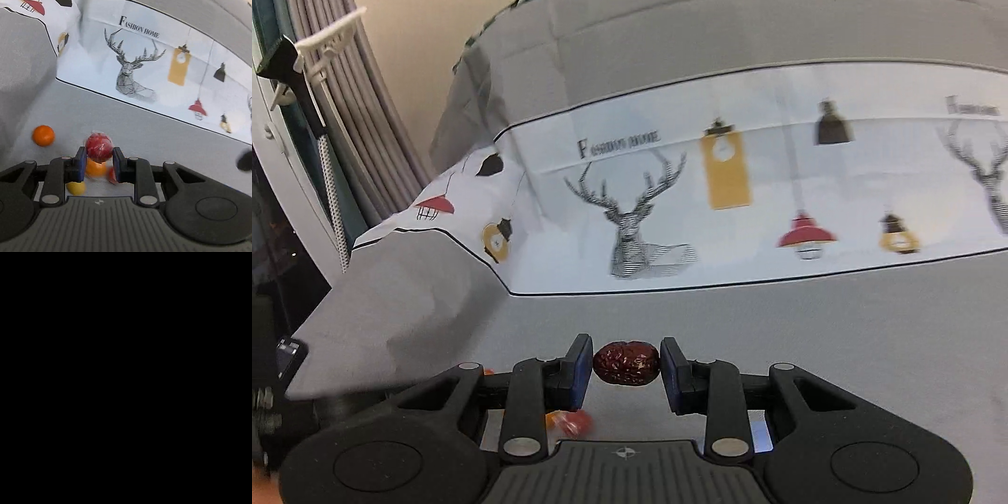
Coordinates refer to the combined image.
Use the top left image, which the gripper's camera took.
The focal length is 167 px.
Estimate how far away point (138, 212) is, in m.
0.05
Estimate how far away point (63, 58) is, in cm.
40.6
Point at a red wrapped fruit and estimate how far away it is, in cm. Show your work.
Location: (99, 148)
Edge pixels: (97, 163), (100, 132)
Apparent size = √((100 - 97)² + (163 - 132)²) = 31 px
Physical size ≈ 2.9 cm
Distance from the camera = focal length · physical size / apparent size = 167 · 2.9 / 31 = 15.6 cm
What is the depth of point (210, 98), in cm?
48.6
